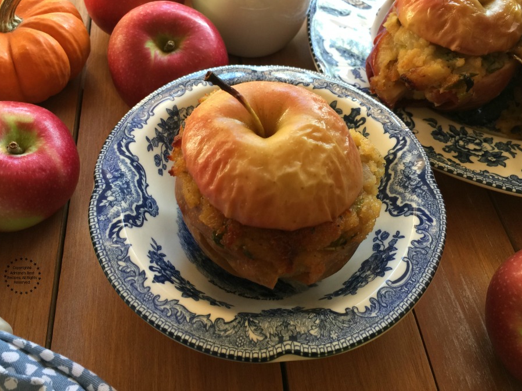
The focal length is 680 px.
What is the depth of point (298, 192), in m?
0.283
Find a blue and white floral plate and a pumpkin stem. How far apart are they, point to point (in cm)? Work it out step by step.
Blue and white floral plate: at (234, 301), depth: about 30.8 cm
Pumpkin stem: at (13, 1), depth: about 40.3 cm
Gap across the image: about 21.0 cm
Depth gap = 40.3 - 30.8 = 9.5 cm
Straight-line distance = sqrt(gap across the image^2 + depth gap^2) = sqrt(21.0^2 + 9.5^2) = 23.0 cm
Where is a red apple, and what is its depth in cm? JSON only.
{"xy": [161, 47], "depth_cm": 41.7}
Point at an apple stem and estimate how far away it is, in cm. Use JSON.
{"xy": [239, 98], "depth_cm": 29.4}
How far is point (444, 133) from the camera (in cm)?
39.4
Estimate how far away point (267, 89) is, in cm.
31.5
